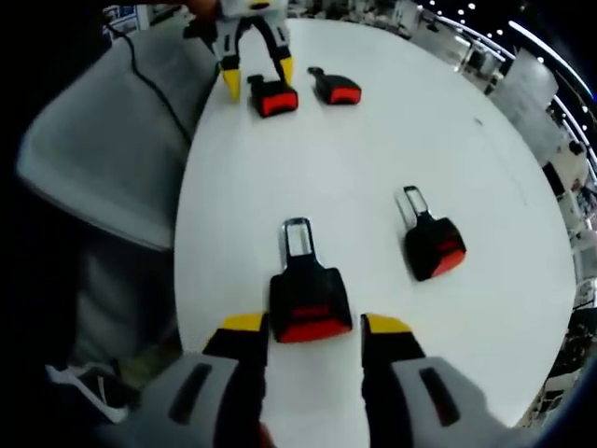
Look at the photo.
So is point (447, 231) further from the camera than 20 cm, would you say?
No
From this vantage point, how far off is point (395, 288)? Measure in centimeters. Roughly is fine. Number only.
15
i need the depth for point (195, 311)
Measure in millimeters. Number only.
129
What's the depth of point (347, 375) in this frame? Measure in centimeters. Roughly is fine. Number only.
12
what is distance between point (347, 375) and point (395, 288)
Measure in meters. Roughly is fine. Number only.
0.08
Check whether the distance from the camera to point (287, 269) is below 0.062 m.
No
